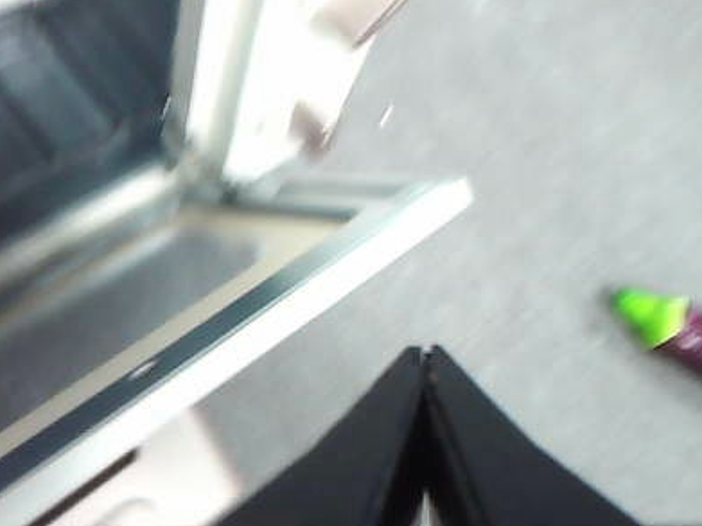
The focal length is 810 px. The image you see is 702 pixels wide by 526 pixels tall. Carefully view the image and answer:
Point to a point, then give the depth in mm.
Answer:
(424, 361), 124 mm

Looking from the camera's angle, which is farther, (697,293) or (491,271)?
(697,293)

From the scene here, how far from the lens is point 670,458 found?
1.271 feet

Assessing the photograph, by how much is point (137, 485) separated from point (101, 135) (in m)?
0.135

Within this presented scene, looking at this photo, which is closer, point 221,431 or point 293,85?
point 293,85

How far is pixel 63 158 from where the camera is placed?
0.319 meters

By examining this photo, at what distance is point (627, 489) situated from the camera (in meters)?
0.376

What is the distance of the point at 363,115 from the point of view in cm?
41.2

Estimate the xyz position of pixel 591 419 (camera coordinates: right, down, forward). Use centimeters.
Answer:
(11.4, 7.4, 38.4)

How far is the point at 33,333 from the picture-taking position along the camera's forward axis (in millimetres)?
308

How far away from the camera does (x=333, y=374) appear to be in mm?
359

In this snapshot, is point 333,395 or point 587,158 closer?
point 333,395

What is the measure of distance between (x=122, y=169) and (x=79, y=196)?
0.73 inches

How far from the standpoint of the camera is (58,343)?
1.017ft

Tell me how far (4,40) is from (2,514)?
0.224 m

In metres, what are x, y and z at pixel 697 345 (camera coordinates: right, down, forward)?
(0.169, 0.041, 0.389)

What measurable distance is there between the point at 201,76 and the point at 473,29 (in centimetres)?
23.6

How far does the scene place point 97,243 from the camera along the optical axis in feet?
1.028
